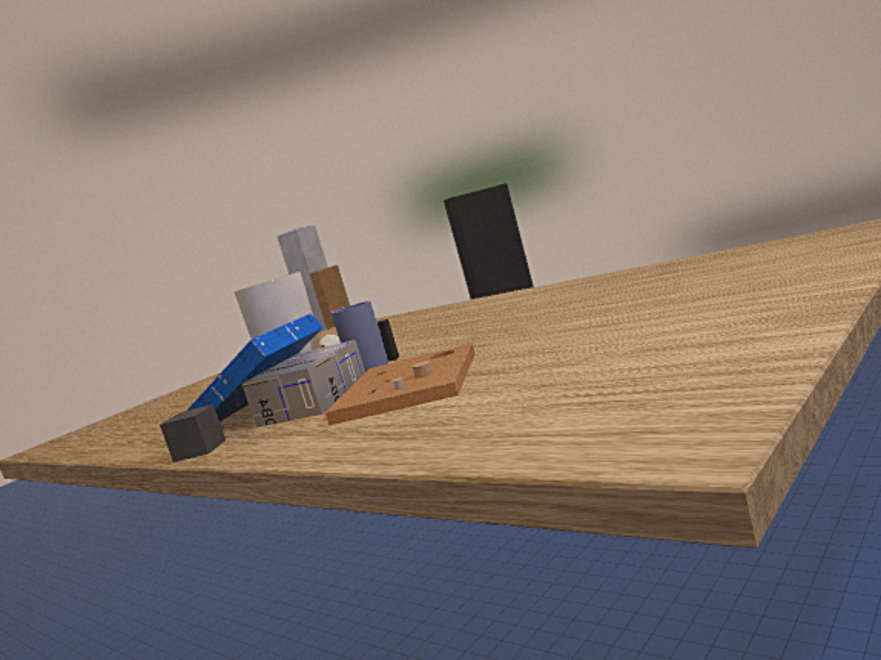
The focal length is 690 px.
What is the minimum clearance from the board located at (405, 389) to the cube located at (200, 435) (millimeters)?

128

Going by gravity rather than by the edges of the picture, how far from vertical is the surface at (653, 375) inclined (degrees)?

90

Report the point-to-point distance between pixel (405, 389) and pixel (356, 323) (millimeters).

208

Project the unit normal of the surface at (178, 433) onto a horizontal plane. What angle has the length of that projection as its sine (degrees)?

90

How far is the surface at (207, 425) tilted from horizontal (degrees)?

89

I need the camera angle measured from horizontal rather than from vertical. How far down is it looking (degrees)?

8

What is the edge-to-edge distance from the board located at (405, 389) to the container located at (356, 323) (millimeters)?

31

